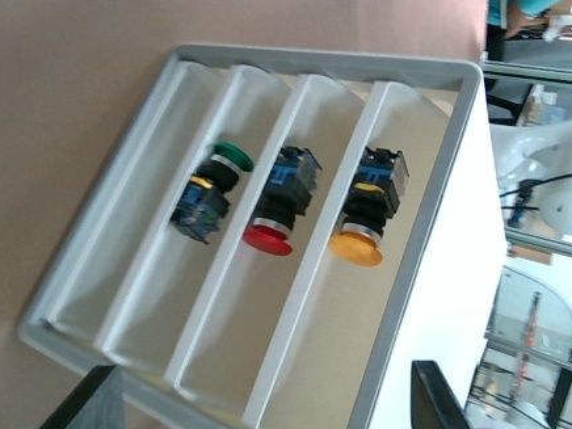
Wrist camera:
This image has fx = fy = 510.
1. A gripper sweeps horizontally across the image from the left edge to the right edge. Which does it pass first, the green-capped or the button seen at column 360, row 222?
the green-capped
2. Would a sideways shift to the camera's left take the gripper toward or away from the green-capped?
toward
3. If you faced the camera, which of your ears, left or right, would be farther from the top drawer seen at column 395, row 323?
right
